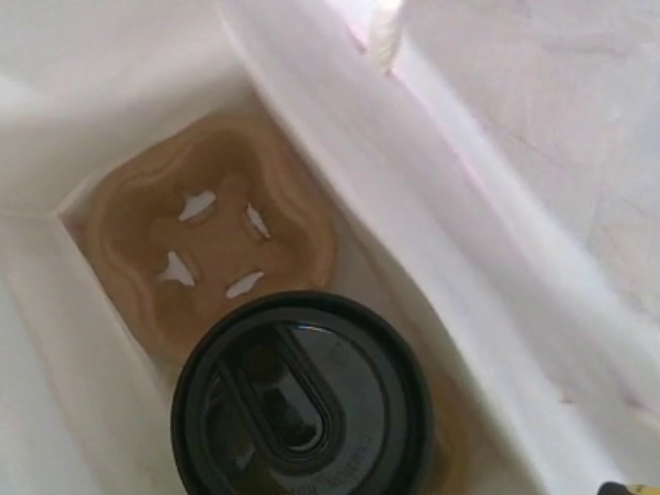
Input: Measured from the camera, is the point at (x=256, y=348) farther than the brown cardboard carrier at (x=205, y=221)? True or false?
Output: False
Input: Work out how far the takeout coffee at (x=301, y=424) is from the camera's viewpoint. In millimeters, please. Digits only.
Output: 215
Input: What distance is there between the takeout coffee at (x=301, y=424) and the brown cardboard carrier at (x=205, y=221), in millimeters? Digits only.
Output: 159
Input: what depth is the point at (x=330, y=403) at
In millimeters, please. Digits only.
Output: 215
Input: how much further is the point at (x=532, y=172) than the point at (x=398, y=469) from the cam
In millimeters, please. Digits only.
Output: 145
Input: Give the 3D distance separating the point at (x=398, y=469) and the point at (x=330, y=403). In millimeters, please. Digits only.
Output: 29
Input: Can you tell how far the point at (x=287, y=360) is from the camera, in millimeters? Digits only.
Output: 220
